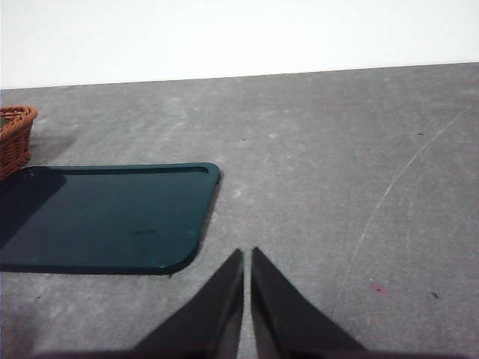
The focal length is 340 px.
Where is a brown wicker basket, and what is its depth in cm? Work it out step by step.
Position in the image: (19, 116)
Opposite edges: (18, 106), (18, 169)
Span in the image = 169 − 106 = 63 px
Physical span ≈ 8.7 cm
Distance from the camera = focal length × physical span / span in the image = 340 × 8.7 / 63 = 47.0 cm
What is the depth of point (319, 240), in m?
0.289
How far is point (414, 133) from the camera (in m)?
0.430
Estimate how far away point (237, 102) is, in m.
0.582
